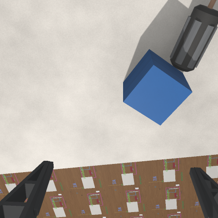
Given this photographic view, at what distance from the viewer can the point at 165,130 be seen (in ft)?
0.872

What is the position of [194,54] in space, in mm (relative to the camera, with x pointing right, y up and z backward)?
(65, 41, -203)

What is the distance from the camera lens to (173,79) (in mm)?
197

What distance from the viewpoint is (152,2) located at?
207 mm

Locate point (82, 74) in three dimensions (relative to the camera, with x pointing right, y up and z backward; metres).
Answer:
(-0.024, 0.031, -0.240)

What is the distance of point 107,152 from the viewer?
0.283m

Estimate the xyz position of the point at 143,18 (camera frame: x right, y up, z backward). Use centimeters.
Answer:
(2.7, 7.2, -21.3)

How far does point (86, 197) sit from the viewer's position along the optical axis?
164.7 cm

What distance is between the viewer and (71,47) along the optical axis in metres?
0.228

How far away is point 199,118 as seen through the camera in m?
0.257

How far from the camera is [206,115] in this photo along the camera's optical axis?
25.5cm

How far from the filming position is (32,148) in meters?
0.285
